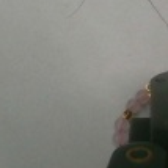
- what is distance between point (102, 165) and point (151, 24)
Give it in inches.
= 2.0
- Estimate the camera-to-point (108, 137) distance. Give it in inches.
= 4.4
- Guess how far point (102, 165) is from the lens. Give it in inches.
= 4.3
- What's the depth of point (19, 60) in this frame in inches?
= 5.0
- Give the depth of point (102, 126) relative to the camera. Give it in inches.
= 4.5
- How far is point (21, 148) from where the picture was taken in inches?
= 4.6
